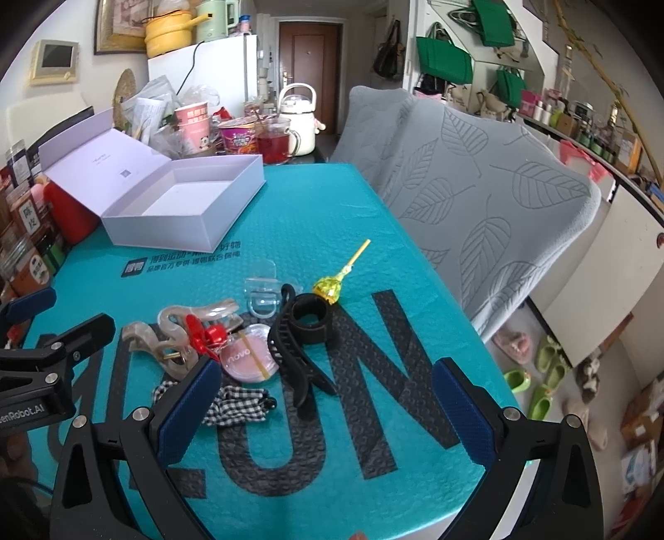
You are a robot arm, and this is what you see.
point [170, 397] to the red clip @ [203, 337] dist: 0.120 m
closer: the teal desk @ [340, 199] or the lollipop @ [332, 286]: The lollipop
the checked scrunchie @ [233, 403] depth value: 0.160 m
measured depth of the pink compact @ [248, 357]: 0.199 m
